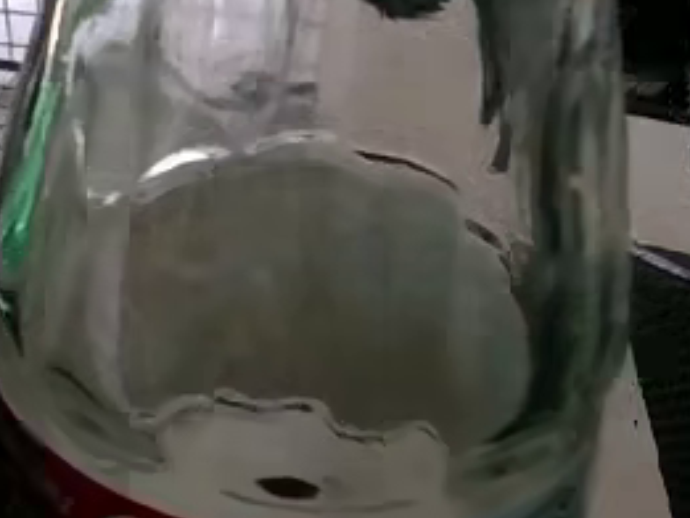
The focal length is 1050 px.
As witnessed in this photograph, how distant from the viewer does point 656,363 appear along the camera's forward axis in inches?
3.57

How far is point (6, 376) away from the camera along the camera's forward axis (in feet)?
0.237

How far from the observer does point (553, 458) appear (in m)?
0.075

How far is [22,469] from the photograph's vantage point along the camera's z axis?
0.071 metres
